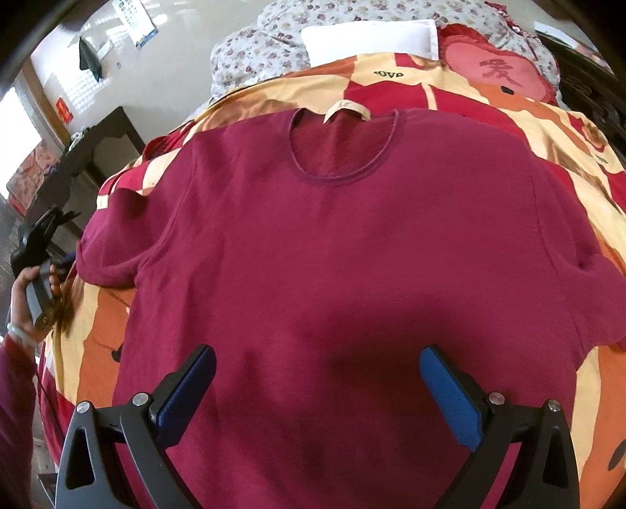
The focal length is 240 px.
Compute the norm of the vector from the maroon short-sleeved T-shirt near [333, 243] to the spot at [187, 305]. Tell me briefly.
About 11.7 cm apart.
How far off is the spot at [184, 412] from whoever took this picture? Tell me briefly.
Somewhere near 7.4 cm.
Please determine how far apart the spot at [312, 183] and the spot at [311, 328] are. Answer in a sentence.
I get 10.7 cm.
